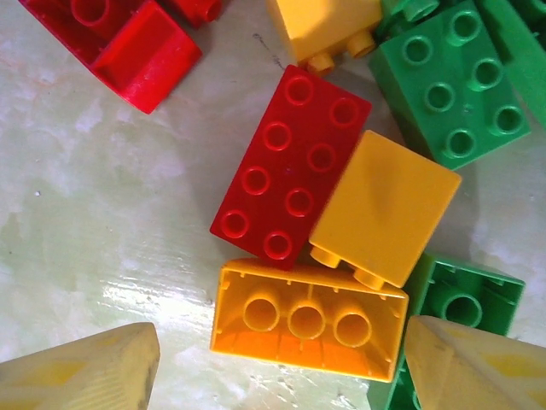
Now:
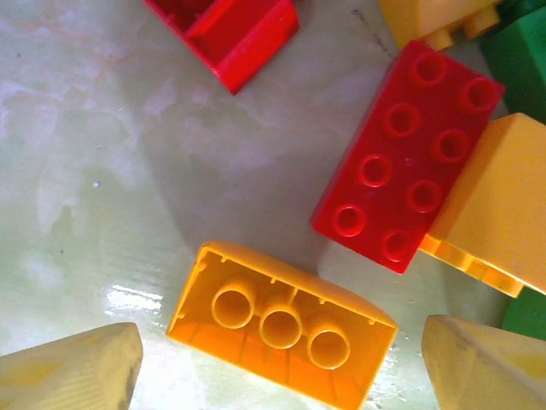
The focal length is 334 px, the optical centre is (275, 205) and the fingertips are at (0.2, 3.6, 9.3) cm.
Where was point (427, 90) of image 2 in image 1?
[298, 110]
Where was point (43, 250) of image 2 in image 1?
out of view
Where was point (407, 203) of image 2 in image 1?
[285, 208]
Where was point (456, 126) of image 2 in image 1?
[325, 141]
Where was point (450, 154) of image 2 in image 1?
[320, 164]
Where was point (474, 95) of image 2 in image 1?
[339, 113]
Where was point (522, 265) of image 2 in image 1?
[374, 261]
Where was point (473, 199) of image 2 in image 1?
[330, 206]
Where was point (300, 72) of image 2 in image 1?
[209, 91]
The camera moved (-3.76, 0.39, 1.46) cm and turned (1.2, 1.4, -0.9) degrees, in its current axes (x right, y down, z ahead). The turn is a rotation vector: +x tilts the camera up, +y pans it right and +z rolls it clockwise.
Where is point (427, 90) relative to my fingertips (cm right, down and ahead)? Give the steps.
Same point in image 1: (298, 110)
Lens distortion: small
Corrected for the turn = (298, 110) rotated by (-1.2, -1.4, 0.9) degrees = (291, 118)
Shift in x = 291 - 427 = -136 px
Pixels from centre = 291 - 275 = 16 px
Depth = (focal length * move right - pixels from centre * move ahead) / shift = (334 * (-3.76) - 16 * 1.46) / (-136) = (-1255.84 - 23.36) / (-136) = -1279.2 / (-136) = 9.4 cm
Right of the camera = (x - centre x) * depth / focal length = (427 - 275) * 9.4 / 334 = 4.3 cm
Down from the camera = (y - centre y) * depth / focal length = (90 - 205) * 9.4 / 334 = -3.2 cm
From the fingertips = (right, down, depth) - fingertips = (4.3, -3.2, 9.4) - (0.2, 3.6, 9.3) = (4.1, -6.8, 0.1) cm
Between the fingers? no
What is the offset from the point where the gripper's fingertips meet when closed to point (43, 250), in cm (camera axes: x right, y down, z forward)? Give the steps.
Same point in image 1: out of view, so can't triangulate
Depth: about 12.5 cm
Right of the camera = (x - centre x) * depth / focal length = (43 - 275) * 12.5 / 334 = -8.7 cm
Down from the camera = (y - centre y) * depth / focal length = (250 - 205) * 12.5 / 334 = 1.7 cm
From the fingertips = (right, down, depth) - fingertips = (-8.7, 1.7, 12.5) - (0.2, 3.6, 9.3) = (-8.9, -1.9, 3.2) cm
Between the fingers? no
